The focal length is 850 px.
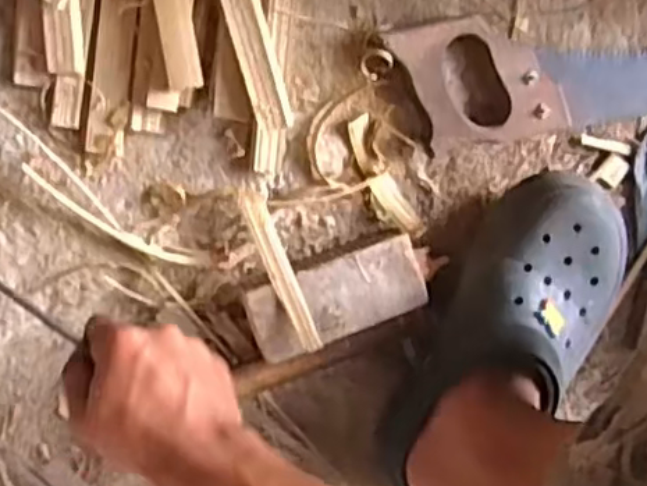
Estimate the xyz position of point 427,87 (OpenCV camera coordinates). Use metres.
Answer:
(0.074, -0.111, 0.604)

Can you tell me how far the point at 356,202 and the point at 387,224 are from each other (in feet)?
0.10

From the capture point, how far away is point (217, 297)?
0.64 metres

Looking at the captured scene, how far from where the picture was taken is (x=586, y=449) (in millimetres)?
507

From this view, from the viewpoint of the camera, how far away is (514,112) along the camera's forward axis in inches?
24.76

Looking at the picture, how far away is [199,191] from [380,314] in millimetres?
160

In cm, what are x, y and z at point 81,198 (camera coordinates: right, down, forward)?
(-16.7, -3.1, 59.0)

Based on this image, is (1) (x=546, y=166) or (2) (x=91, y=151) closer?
(2) (x=91, y=151)

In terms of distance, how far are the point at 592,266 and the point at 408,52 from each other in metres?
0.21

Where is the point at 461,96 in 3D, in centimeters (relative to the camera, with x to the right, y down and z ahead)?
(10.3, -10.9, 63.7)

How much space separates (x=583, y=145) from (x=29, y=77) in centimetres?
41.7

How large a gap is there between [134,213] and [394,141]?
19.6 cm

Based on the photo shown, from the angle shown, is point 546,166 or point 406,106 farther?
point 546,166

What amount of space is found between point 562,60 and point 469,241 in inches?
6.09

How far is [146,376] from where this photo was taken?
0.47 metres

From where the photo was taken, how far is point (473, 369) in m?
0.60

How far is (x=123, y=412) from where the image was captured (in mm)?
465

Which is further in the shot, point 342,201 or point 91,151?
point 342,201

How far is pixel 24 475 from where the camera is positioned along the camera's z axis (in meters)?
0.64

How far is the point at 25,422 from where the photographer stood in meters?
0.63

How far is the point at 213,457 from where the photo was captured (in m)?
0.45
